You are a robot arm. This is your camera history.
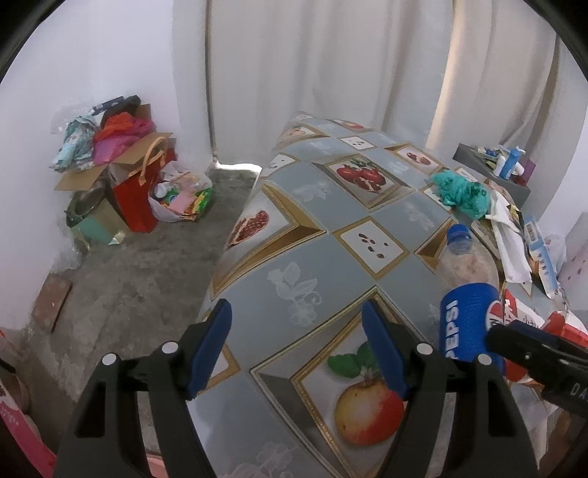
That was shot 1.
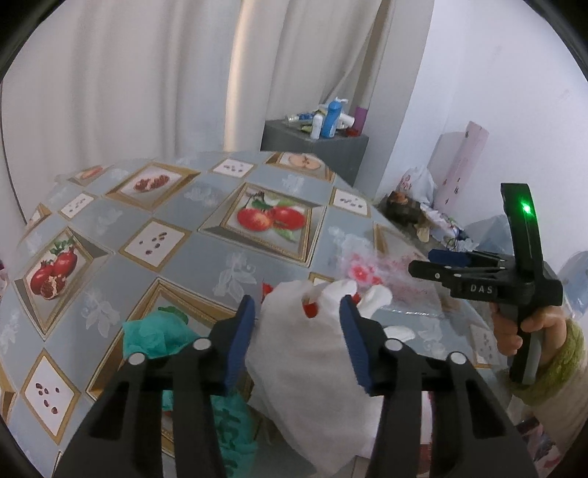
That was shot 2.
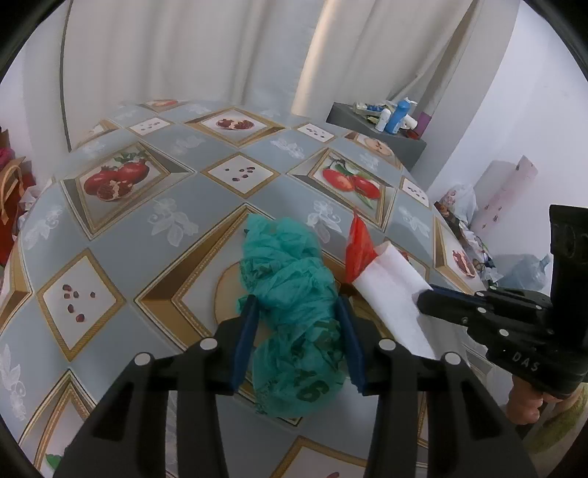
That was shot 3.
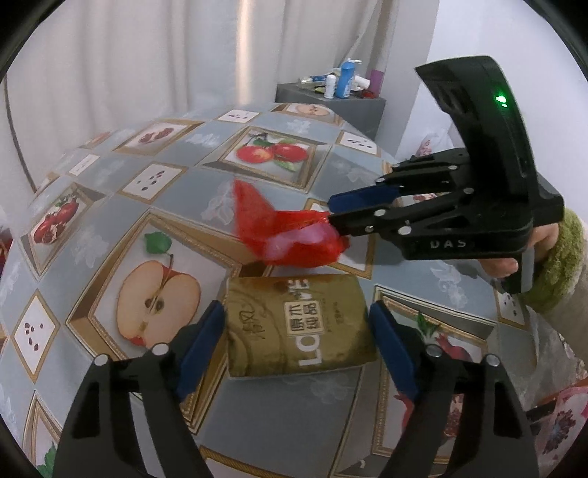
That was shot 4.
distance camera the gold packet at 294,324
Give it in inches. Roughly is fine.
4
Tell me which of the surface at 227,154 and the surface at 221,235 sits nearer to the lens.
surface at 221,235
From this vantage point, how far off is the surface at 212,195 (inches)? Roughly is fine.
8
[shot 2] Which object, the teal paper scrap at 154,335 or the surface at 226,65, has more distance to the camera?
surface at 226,65
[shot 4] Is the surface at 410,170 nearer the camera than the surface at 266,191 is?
yes
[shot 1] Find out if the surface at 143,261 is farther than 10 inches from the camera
yes
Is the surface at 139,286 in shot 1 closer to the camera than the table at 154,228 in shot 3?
no
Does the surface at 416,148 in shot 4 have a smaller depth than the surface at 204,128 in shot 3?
no
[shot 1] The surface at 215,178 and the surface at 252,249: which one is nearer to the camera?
surface at 252,249
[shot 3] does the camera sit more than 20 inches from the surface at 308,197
no
